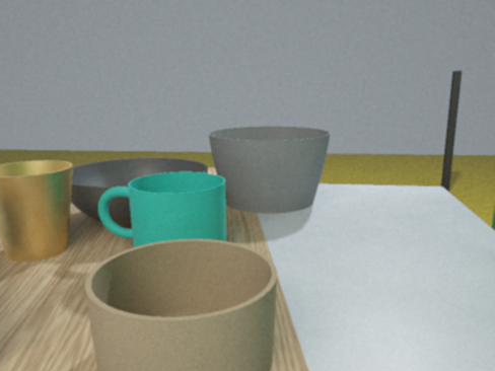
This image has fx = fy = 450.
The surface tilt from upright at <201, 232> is 1 deg.
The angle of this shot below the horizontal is 13 deg.
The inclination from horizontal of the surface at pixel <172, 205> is 90 deg.
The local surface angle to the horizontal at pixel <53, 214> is 82 deg.
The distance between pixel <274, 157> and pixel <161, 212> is 20.2 cm.
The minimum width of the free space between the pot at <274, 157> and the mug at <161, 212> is 9.9 cm.
